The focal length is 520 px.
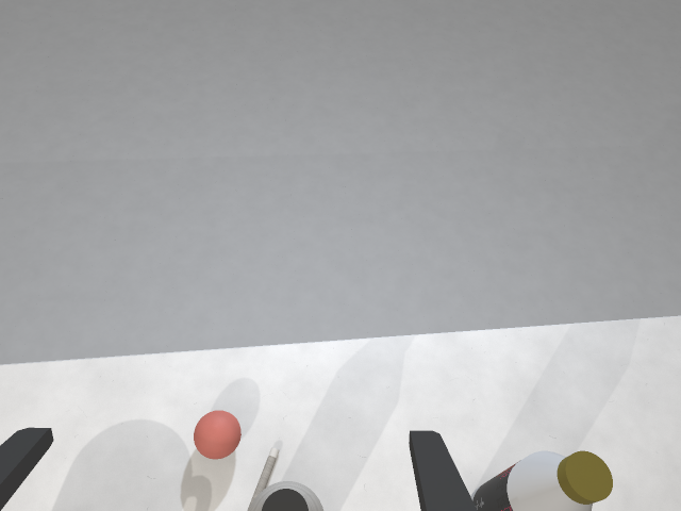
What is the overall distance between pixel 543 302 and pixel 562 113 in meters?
0.991

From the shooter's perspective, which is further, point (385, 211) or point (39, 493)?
point (385, 211)

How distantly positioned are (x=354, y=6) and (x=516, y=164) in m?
1.207

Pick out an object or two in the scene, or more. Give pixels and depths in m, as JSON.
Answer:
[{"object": "bottle", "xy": [547, 484], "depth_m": 0.348}, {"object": "pen", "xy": [265, 473], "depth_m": 0.472}, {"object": "ball", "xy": [217, 434], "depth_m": 0.455}]

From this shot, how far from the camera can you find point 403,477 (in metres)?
0.487

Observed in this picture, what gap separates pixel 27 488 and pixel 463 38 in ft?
8.332

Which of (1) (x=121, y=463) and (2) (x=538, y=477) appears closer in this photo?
(2) (x=538, y=477)

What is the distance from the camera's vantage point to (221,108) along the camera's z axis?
6.840ft

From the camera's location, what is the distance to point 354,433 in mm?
506

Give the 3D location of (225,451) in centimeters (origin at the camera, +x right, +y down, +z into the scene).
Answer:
(-10.3, 17.5, 45.9)

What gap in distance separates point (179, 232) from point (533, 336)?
138.5 centimetres

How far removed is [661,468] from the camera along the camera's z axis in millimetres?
509

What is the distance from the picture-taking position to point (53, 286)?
1579mm

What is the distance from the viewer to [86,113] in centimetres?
200.9

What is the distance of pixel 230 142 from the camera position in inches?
78.00

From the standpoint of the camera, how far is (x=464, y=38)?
2488mm

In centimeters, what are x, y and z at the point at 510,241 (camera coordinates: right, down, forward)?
(59.8, -5.1, 181.4)

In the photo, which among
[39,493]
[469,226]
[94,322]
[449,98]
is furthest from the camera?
[449,98]
